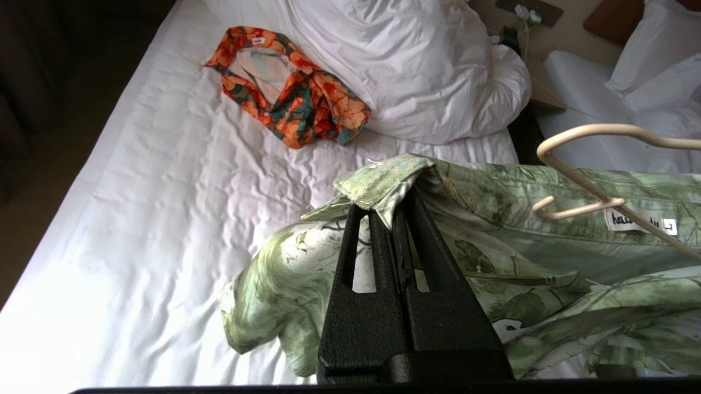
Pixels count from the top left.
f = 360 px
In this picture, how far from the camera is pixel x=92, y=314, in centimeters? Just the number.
56.6

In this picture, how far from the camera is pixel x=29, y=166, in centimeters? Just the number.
126.0

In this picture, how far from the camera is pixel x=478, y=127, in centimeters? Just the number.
110.2

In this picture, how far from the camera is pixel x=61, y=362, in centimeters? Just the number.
52.0

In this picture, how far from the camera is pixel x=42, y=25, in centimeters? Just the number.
129.5

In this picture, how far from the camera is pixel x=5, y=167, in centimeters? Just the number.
122.4

